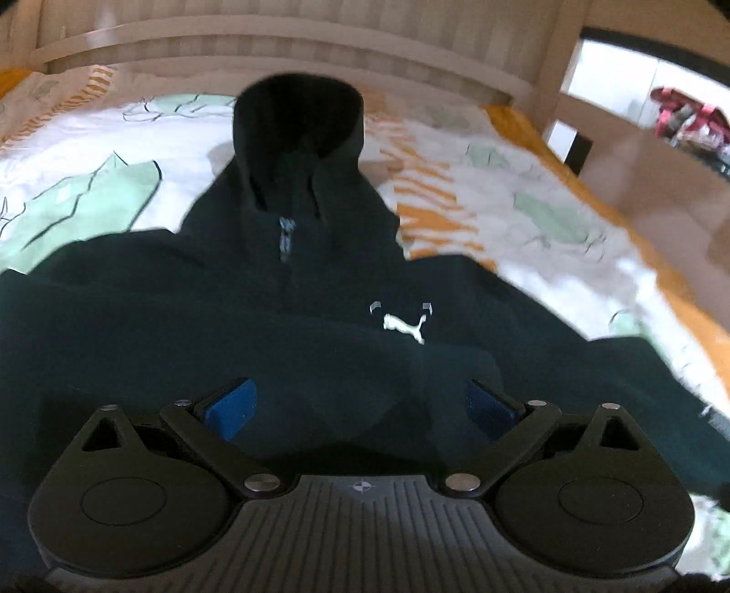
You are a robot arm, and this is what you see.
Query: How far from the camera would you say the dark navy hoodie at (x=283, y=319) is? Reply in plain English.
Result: Depth: 19.4 centimeters.
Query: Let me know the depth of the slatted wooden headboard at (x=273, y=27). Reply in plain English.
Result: It's roughly 69.9 centimeters from the lens.
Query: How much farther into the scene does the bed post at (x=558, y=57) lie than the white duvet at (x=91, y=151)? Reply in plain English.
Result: Just about 38.2 centimeters.
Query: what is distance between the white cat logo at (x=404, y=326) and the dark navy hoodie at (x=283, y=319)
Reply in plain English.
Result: roughly 7.6 centimeters
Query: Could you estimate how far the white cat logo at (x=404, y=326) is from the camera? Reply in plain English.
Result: Approximately 21.5 centimeters.
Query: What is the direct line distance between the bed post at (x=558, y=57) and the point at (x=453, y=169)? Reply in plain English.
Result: Around 80.2 centimeters.
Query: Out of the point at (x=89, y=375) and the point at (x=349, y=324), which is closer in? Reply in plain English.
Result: I'd say the point at (x=89, y=375).
